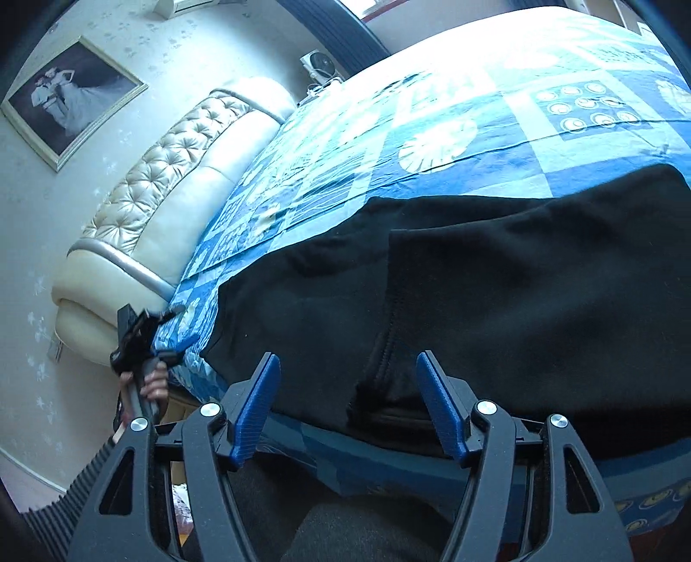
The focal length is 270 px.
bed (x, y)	(432, 126)
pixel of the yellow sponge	No yellow sponge in view
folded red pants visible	No
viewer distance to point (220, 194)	109 centimetres
